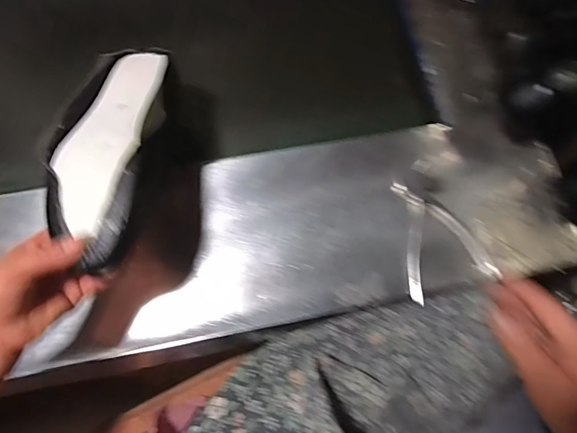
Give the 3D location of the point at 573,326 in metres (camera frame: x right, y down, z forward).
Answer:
(0.224, 0.086, 0.323)

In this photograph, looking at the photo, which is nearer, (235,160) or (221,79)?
(235,160)

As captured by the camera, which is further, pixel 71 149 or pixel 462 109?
pixel 462 109

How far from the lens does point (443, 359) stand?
0.458m

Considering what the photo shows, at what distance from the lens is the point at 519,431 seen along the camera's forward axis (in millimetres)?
573

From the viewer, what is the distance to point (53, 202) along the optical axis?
0.375 m

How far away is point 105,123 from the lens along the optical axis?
0.426m

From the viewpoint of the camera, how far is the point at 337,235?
20.83 inches

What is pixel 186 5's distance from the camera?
0.725m

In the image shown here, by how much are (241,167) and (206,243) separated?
110mm

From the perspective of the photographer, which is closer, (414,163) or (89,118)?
(89,118)

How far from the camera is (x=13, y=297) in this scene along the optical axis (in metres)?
0.333

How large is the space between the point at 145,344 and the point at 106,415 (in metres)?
0.298

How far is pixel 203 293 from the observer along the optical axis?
532mm

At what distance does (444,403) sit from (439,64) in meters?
0.475

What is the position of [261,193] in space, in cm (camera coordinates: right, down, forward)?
(-3.5, -3.0, 54.1)

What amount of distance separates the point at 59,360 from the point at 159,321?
11.6 centimetres

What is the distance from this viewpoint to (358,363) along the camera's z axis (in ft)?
1.553

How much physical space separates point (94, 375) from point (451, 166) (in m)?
0.532

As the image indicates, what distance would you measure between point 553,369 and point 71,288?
1.362 feet

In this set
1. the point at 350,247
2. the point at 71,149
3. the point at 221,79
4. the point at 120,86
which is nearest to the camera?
the point at 71,149

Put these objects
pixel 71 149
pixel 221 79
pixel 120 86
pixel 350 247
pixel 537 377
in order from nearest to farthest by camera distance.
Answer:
pixel 537 377 → pixel 71 149 → pixel 120 86 → pixel 350 247 → pixel 221 79

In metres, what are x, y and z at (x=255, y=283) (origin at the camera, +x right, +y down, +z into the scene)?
(-0.042, 0.086, 0.532)
